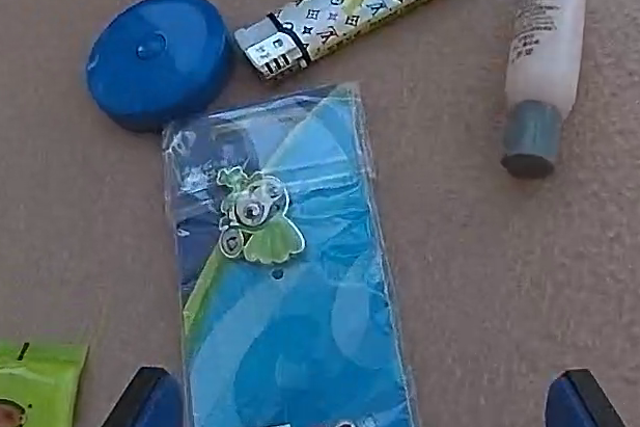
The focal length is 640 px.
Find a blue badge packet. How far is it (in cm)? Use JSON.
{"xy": [297, 382], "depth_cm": 15.6}
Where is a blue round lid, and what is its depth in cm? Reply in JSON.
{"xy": [159, 63], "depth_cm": 19.2}
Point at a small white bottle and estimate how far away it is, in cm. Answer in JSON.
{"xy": [545, 54], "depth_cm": 16.9}
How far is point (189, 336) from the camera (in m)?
0.17
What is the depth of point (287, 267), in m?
0.17
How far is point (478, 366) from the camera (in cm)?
15.7
